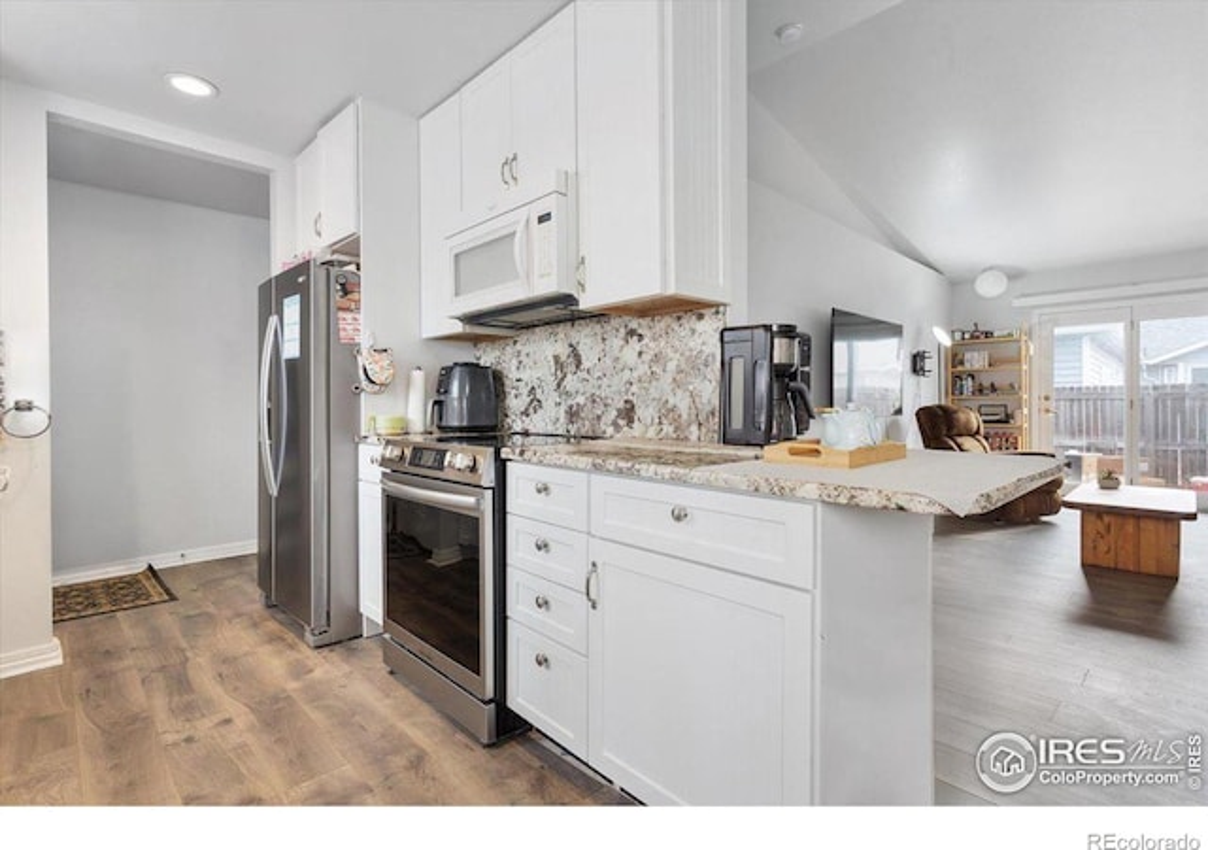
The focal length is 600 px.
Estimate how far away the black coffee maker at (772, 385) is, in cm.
179.3
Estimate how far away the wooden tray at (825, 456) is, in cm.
142.9
